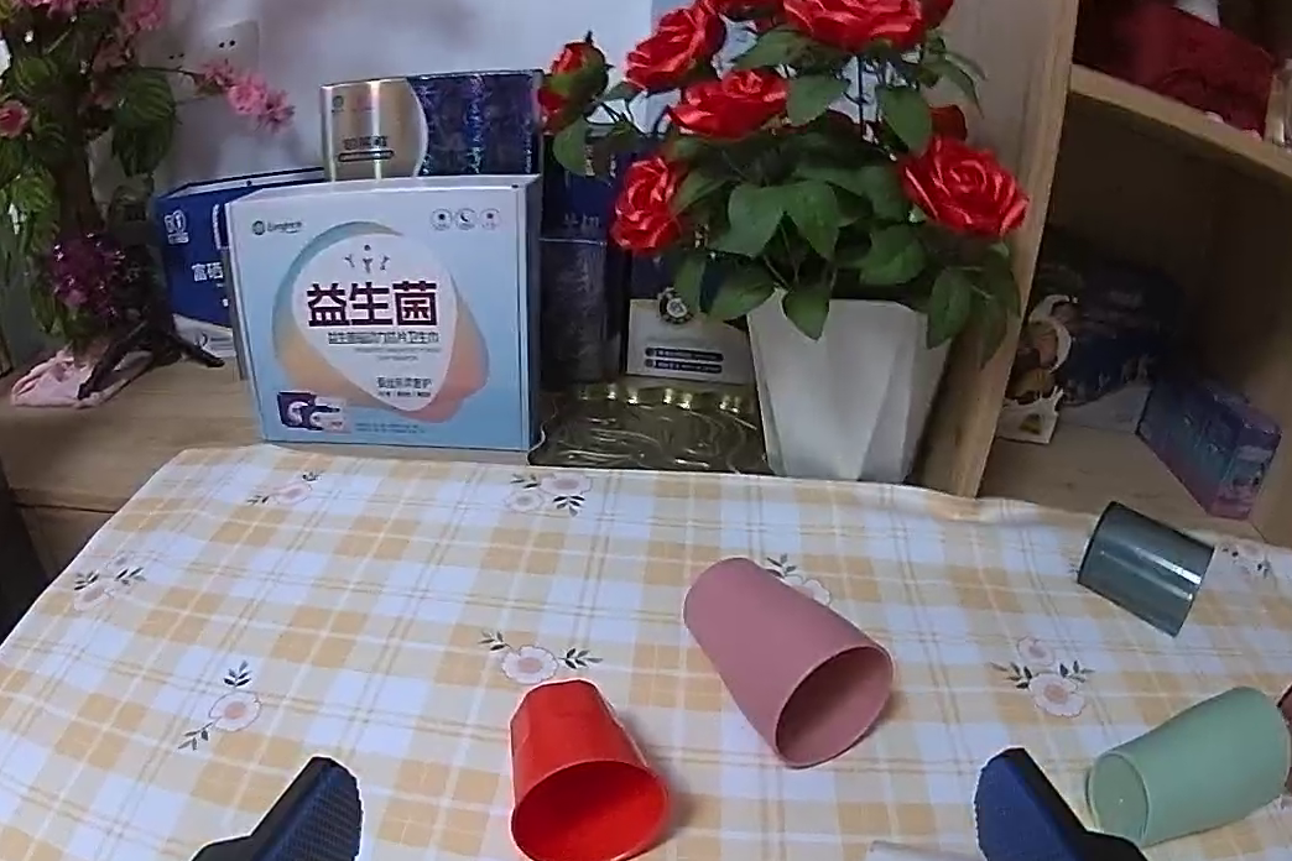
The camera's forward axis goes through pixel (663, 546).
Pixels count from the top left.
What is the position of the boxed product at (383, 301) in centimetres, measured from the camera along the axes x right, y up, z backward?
[-23.8, 20.2, -59.6]

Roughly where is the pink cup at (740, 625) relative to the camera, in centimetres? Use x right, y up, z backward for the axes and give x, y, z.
[3.8, -4.3, -37.8]

